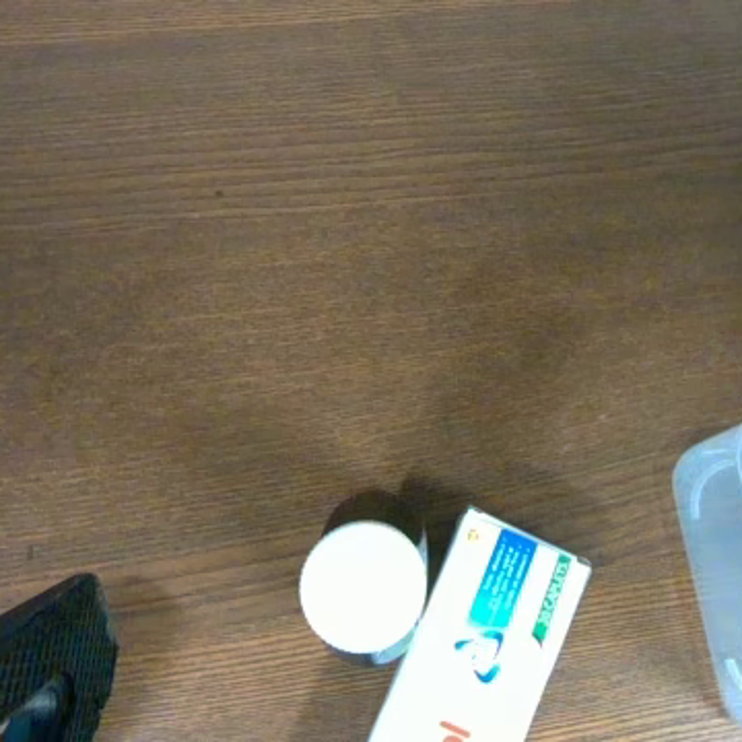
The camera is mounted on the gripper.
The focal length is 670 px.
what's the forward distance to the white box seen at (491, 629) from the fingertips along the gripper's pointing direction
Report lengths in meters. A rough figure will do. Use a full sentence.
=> In the pointing direction, the distance still to close between the jaws and the white box seen at (491, 629) is 0.10m.
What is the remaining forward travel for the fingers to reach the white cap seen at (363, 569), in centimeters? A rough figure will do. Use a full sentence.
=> Along the tool axis, the white cap seen at (363, 569) sits beyond the tool tip by 5cm.
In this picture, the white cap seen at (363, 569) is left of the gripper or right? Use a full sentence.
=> Relative to my fingers, the white cap seen at (363, 569) is on my left.
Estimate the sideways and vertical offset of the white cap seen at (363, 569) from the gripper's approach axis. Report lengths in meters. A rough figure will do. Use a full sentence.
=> Aligning the claw with the white cap seen at (363, 569) in gripper coordinates takes 0.02m to the left and 0.04m down.
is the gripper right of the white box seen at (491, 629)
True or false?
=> false
